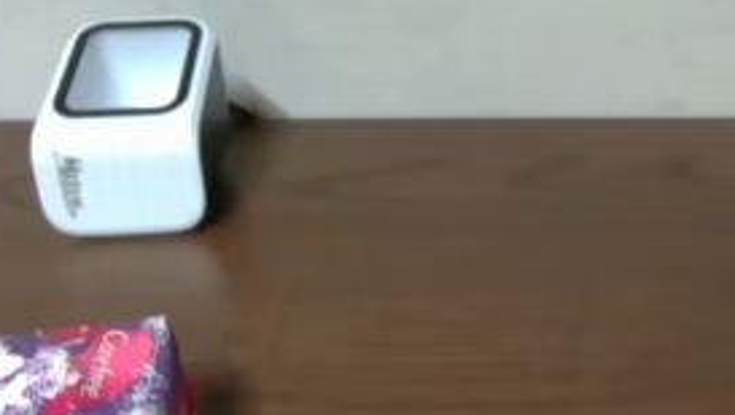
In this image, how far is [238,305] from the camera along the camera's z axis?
436mm

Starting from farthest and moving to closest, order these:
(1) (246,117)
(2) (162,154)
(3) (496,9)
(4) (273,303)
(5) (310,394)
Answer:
(1) (246,117) → (3) (496,9) → (2) (162,154) → (4) (273,303) → (5) (310,394)

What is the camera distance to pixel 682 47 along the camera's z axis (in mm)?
565

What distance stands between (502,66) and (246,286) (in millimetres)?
249

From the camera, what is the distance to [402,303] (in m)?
0.423

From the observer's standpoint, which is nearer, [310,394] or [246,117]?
[310,394]

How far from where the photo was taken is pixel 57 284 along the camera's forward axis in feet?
1.543

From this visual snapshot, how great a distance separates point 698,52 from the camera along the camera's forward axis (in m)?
0.565

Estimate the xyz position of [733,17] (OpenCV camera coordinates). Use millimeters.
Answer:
(240, -126, 550)

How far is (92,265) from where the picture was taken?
48.3 cm

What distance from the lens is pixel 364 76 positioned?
24.16 inches

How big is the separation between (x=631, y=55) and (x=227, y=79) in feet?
0.911

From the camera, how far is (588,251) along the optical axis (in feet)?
1.470

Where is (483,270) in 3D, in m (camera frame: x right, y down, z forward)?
(0.060, 0.032, 0.443)

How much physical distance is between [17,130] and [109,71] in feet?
0.559

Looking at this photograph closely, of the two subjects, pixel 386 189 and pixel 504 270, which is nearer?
pixel 504 270

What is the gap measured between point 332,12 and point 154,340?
33.4cm

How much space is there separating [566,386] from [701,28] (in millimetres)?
311

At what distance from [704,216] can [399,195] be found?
0.581ft

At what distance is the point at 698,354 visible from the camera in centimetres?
36.4

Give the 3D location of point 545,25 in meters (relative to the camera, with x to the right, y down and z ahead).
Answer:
(0.119, -0.120, 0.575)

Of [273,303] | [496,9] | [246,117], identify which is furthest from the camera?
[246,117]

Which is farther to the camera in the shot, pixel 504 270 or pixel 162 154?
pixel 162 154
